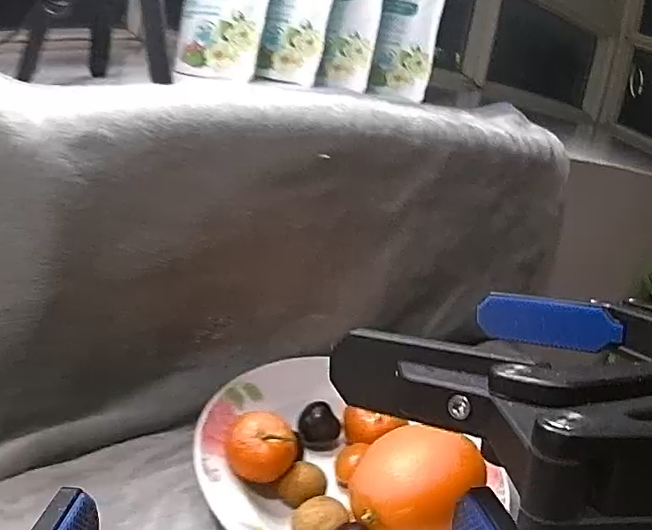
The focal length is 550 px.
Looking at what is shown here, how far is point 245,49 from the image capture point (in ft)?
1.408

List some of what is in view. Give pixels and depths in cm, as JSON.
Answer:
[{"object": "white floral plate", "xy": [230, 509], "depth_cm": 23.7}]

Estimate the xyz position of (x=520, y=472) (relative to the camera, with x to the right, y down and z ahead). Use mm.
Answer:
(31, 31, 76)

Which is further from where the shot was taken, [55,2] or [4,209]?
[55,2]

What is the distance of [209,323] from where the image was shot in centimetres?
31.3

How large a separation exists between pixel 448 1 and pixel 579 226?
99.3 centimetres

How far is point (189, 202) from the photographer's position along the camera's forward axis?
0.864 feet

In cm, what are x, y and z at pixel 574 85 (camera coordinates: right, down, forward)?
(86.5, -64.5, 168.4)

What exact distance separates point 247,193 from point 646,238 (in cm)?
59.1

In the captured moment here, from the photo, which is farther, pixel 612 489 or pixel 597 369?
pixel 597 369

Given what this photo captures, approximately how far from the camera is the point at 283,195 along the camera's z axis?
29.7 centimetres

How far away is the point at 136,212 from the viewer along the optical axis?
24.6 cm

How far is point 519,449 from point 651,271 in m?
0.758

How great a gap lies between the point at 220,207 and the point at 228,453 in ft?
0.416

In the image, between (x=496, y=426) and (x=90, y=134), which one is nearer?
(x=496, y=426)

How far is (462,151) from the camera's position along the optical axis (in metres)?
0.365

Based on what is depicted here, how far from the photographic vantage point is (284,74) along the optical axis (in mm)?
472

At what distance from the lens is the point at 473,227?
404mm
